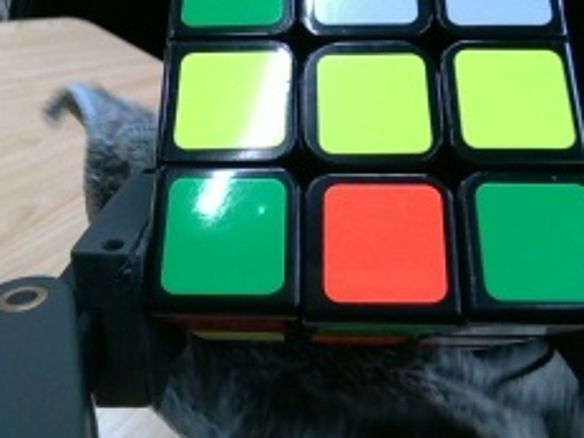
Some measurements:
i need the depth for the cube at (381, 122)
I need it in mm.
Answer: approximately 80 millimetres
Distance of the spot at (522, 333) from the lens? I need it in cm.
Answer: approximately 7.5 centimetres
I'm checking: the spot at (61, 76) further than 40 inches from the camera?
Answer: no
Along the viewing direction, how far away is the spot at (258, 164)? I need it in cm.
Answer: approximately 8.1 centimetres
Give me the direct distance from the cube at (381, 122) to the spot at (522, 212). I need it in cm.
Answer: approximately 2.3 centimetres
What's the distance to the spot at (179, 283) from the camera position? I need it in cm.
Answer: approximately 7.6 centimetres
